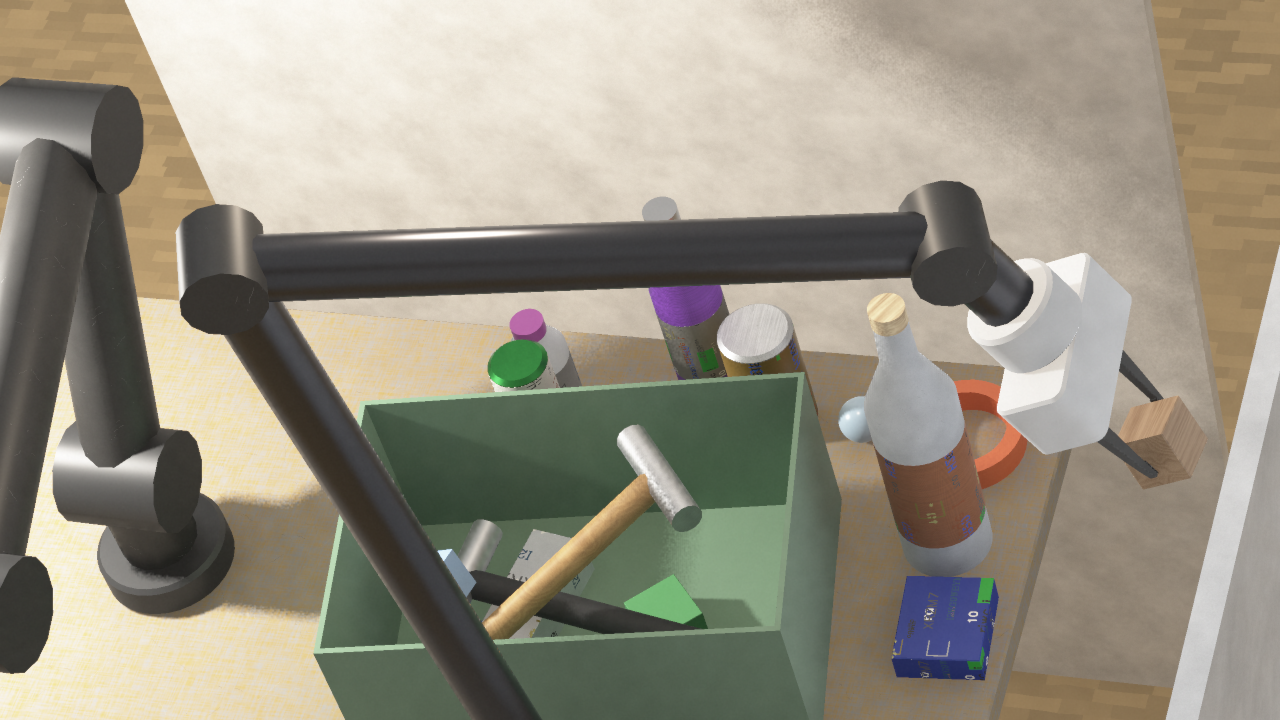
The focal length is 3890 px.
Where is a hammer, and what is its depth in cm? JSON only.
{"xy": [602, 530], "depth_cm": 316.0}
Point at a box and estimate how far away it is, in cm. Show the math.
Pixel: (945, 628)
Endpoints: (897, 626), (992, 629)
Apparent span = √((992 - 897)² + (629 - 626)²) = 95 px
Actual span ≈ 7.8 cm
Distance = focal length · actual span / apparent span = 3890 · 7.8 / 95 = 319.4 cm
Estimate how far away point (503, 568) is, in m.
3.33
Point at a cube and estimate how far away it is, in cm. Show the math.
Pixel: (1164, 440)
Endpoints: (1153, 402), (1173, 481)
Apparent span = √((1173 - 1153)² + (481 - 402)²) = 81 px
Actual span ≈ 5.8 cm
Distance = focal length · actual span / apparent span = 3890 · 5.8 / 81 = 278.5 cm
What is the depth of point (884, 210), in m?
3.72
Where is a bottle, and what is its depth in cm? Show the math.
Pixel: (923, 451)
Endpoints: (874, 446), (964, 423)
Apparent span = √((964 - 874)² + (446 - 423)²) = 93 px
Actual span ≈ 7.4 cm
Distance = focal length · actual span / apparent span = 3890 · 7.4 / 93 = 309.5 cm
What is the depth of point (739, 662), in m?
3.05
